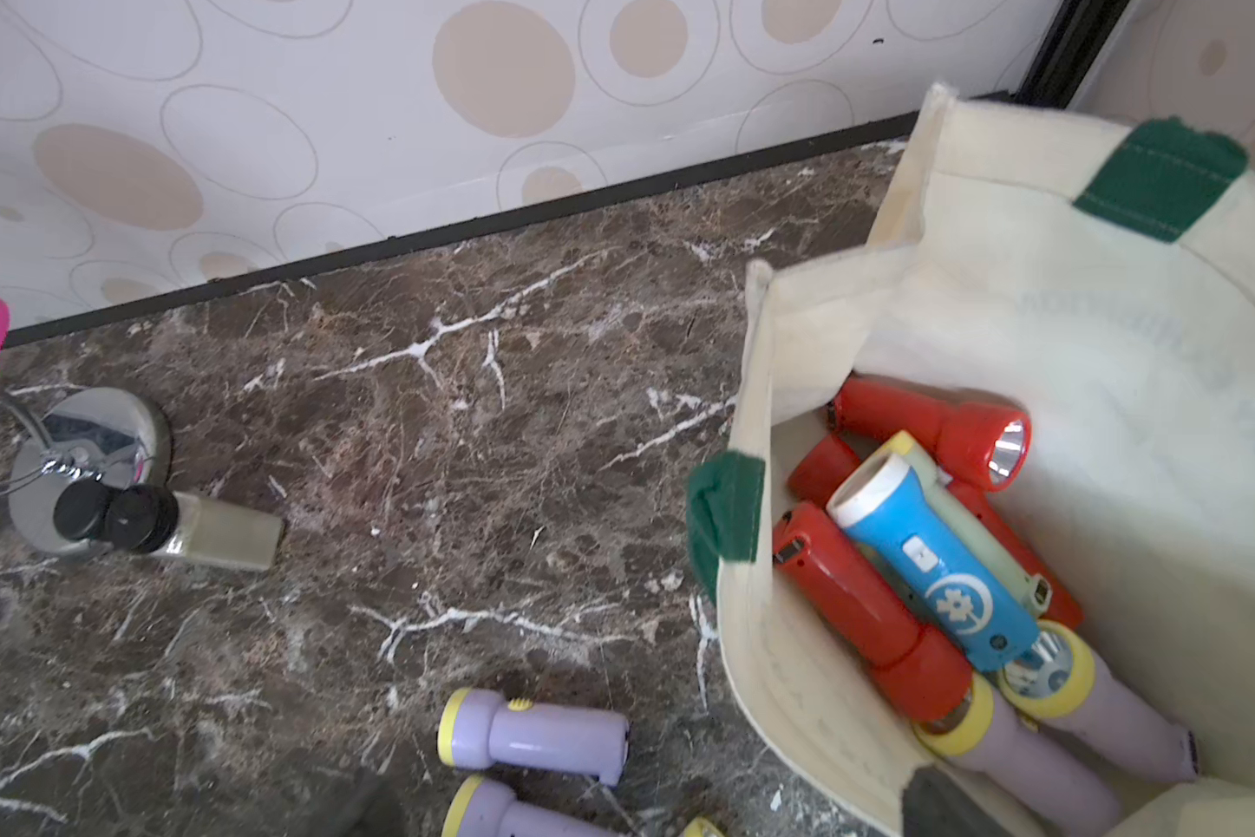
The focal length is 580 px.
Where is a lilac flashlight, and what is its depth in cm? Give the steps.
Location: (490, 730)
Endpoints: (439, 724), (626, 748)
Span in the image = sqrt((626 - 439)^2 + (748 - 724)^2) = 189 px
Actual span: about 12.1 cm
Distance from the camera = focal length * actual span / span in the image = 580 * 12.1 / 189 = 37.1 cm
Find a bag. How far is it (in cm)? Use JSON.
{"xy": [1247, 500], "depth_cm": 24.4}
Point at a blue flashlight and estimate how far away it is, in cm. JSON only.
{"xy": [877, 506], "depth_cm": 30.2}
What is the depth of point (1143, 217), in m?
0.226
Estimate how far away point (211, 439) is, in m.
0.517
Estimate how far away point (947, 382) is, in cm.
36.2
